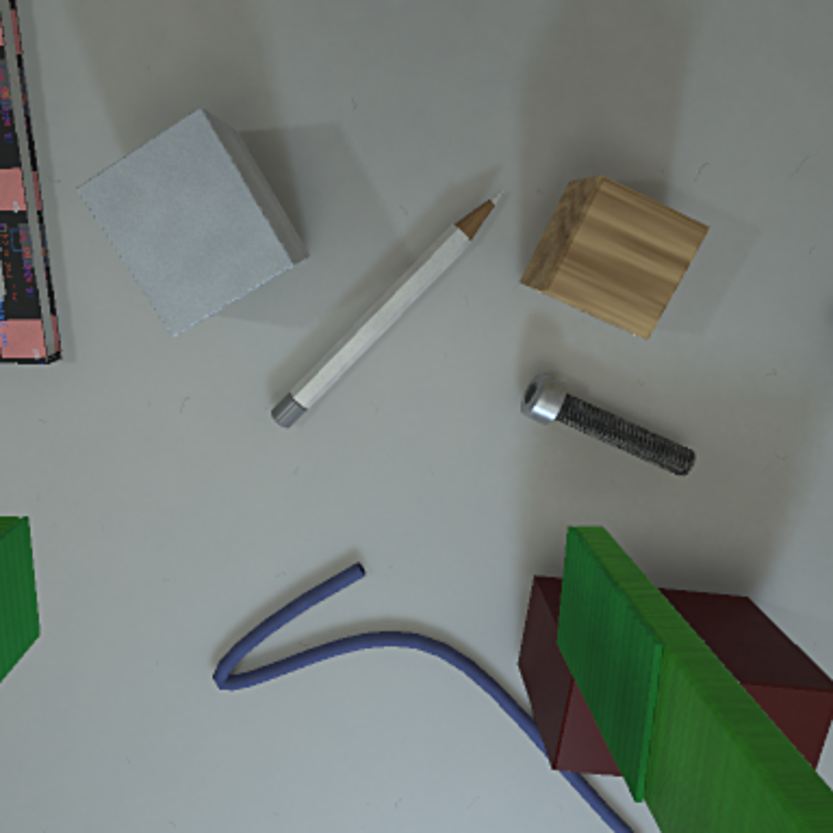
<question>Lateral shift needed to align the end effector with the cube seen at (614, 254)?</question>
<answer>Probably 94 millimeters right.</answer>
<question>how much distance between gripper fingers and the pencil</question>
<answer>approx 163 millimeters</answer>
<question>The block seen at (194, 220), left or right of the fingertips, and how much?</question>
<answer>From here, 40 millimeters left.</answer>
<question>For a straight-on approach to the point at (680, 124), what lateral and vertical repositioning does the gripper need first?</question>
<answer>Move the gripper 128 millimeters right and 100 millimeters up.</answer>
